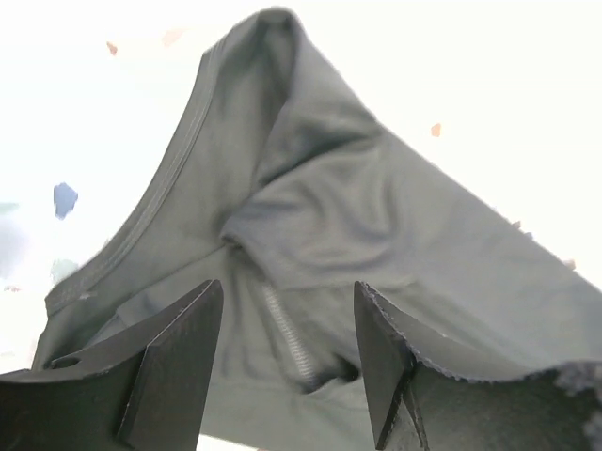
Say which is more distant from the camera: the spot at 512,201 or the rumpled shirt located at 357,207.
The spot at 512,201
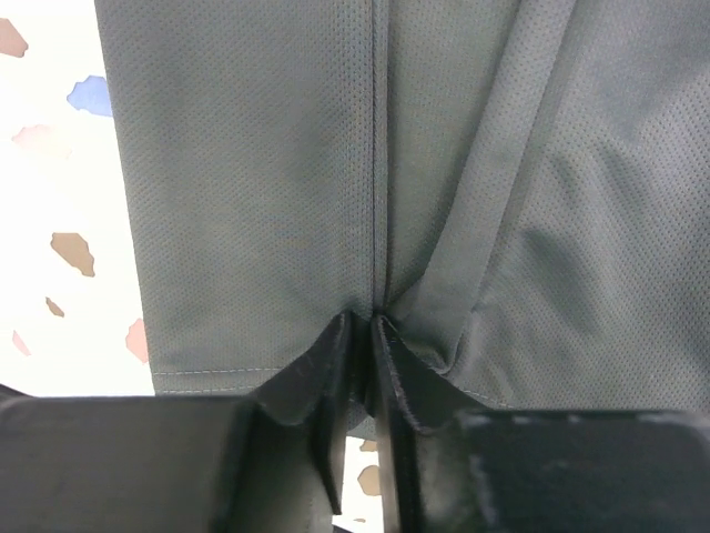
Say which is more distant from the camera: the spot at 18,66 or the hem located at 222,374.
The hem located at 222,374
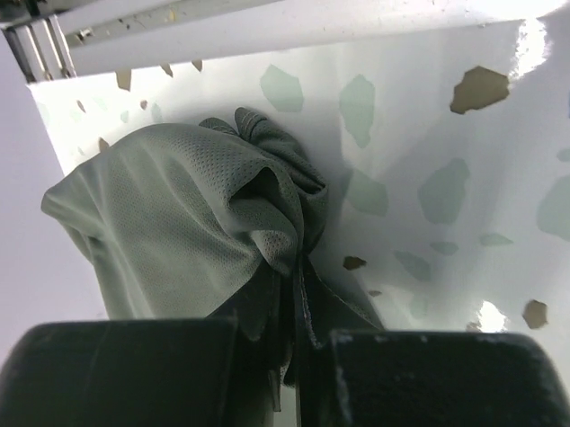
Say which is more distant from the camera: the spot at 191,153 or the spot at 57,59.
The spot at 57,59
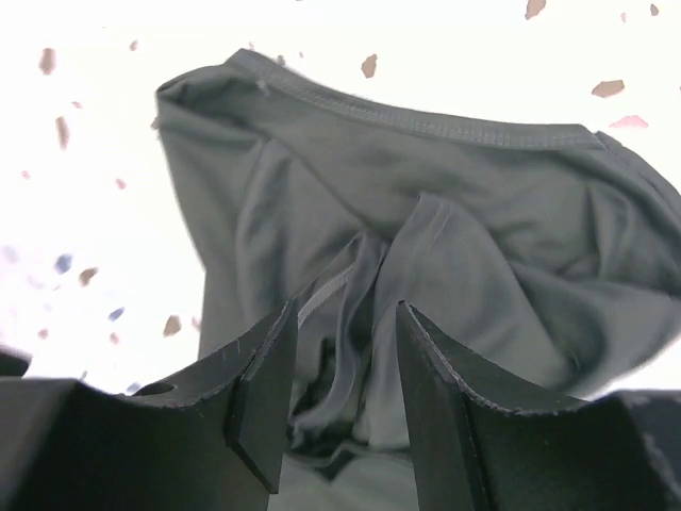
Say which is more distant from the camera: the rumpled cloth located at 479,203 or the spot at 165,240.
The spot at 165,240
